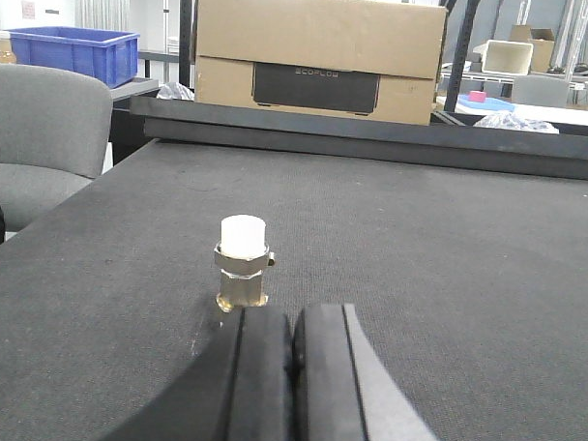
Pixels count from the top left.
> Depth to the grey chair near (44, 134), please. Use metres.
Estimated at 1.116 m.
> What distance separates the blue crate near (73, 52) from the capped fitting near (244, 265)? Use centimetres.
I'd say 123.3 cm.
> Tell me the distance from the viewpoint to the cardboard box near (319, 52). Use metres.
0.840 m, roughly.
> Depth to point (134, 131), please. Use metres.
Looks like 1.008 m.
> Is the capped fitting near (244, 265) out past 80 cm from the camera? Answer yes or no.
no
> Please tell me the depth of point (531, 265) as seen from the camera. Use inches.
21.3 in.
